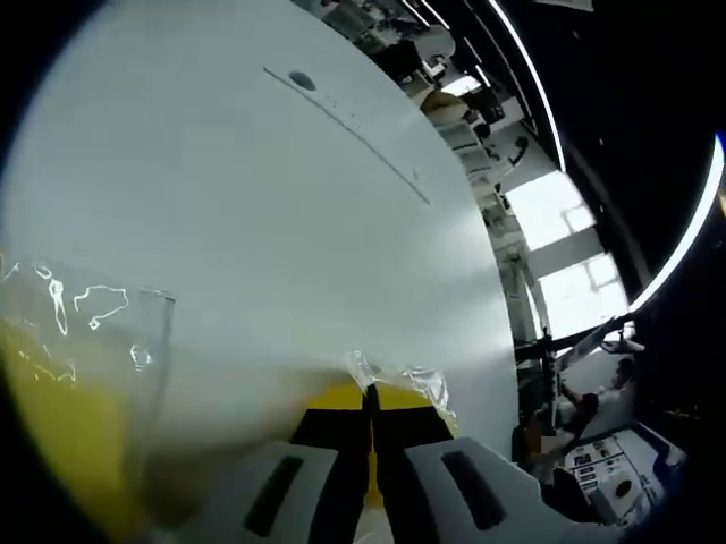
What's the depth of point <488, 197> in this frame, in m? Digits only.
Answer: 3.90
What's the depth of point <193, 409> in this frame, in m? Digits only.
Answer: 0.07
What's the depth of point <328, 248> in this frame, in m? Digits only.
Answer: 0.16
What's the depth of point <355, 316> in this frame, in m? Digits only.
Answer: 0.15
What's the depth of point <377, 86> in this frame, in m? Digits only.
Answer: 0.42
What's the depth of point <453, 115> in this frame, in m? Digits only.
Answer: 1.76
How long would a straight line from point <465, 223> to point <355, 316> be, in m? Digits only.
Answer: 0.43
